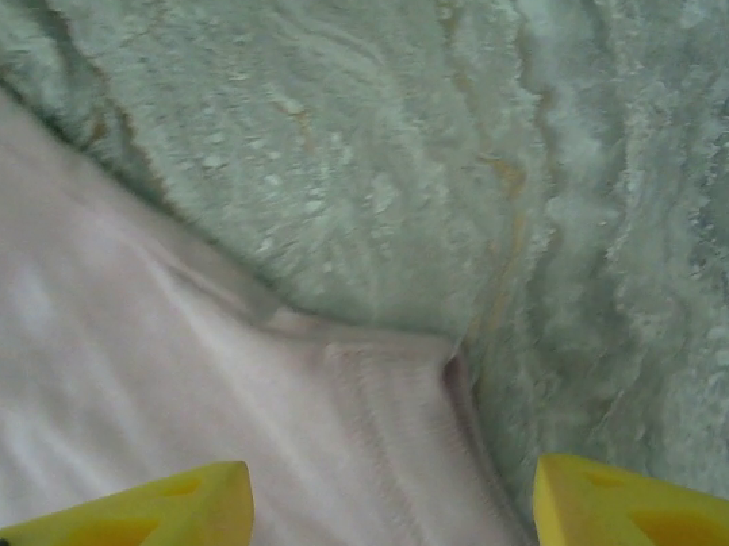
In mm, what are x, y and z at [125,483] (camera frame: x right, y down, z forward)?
(-76, 67, 168)

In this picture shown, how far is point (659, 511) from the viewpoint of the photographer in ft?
0.23

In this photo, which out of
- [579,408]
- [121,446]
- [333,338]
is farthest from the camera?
[121,446]

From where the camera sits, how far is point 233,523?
86mm

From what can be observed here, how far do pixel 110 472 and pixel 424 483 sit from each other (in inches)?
4.07

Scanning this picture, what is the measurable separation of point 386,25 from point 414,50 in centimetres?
1.2

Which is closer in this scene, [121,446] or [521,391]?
[521,391]

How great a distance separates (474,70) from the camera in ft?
0.46

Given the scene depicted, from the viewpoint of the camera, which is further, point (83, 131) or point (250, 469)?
point (83, 131)

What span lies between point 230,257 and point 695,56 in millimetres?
134

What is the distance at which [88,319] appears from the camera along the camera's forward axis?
17.8 cm

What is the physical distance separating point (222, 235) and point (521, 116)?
3.65 inches

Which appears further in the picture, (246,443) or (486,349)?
(246,443)

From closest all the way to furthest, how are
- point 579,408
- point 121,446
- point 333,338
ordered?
point 579,408 → point 333,338 → point 121,446

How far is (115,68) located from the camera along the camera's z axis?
0.18 metres

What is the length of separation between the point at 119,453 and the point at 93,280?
0.187 ft

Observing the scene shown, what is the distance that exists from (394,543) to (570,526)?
74 mm

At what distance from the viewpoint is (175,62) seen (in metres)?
0.17

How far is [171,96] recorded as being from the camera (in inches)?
6.81

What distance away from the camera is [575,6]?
0.433ft

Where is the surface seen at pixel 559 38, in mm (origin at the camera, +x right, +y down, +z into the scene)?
(50, -60, 133)

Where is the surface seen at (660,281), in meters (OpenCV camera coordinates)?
(0.070, 0.002, 0.121)

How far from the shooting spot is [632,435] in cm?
12.1
